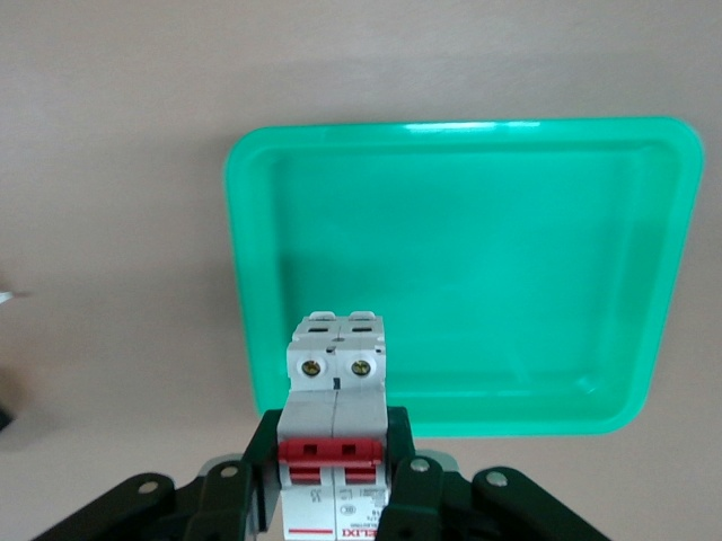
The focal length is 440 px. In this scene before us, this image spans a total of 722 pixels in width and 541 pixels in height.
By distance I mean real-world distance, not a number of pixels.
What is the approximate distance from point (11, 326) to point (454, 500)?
437mm

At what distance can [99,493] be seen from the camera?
45.6 cm

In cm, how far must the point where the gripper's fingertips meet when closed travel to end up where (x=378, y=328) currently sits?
4.3

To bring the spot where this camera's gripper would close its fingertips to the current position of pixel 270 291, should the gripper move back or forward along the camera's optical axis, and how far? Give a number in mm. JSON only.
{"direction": "forward", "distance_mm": 190}

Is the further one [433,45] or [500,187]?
[500,187]

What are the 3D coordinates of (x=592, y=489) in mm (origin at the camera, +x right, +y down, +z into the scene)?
(233, 221, 439)

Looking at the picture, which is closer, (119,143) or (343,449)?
(343,449)

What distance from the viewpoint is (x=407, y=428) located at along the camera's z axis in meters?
0.139

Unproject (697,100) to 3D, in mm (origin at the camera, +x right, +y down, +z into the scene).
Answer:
(238, -122, 308)

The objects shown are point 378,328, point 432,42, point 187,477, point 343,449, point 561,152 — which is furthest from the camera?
point 187,477

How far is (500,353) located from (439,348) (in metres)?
0.054

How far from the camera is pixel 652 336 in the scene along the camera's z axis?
1.121 ft

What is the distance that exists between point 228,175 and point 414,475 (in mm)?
255

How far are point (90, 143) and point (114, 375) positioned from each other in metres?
0.209

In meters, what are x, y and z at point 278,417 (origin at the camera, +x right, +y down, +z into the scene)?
(-0.029, 0.049, 0.148)

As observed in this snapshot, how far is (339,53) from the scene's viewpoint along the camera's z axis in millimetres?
303

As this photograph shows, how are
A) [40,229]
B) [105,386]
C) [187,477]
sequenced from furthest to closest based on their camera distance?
[187,477] → [105,386] → [40,229]

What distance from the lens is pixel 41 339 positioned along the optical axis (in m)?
0.391

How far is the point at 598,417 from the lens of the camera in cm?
37.5

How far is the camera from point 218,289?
0.369m

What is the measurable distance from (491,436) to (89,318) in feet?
1.262

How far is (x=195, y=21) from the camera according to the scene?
11.72 inches

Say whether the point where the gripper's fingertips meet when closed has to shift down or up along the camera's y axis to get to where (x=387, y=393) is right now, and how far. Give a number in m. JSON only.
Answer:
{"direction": "down", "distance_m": 0.052}

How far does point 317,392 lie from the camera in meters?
0.156

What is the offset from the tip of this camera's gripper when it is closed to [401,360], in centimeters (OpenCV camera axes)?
(4.4, 1.8, 22.5)

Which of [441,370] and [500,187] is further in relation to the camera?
[441,370]

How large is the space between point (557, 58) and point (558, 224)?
0.395 ft
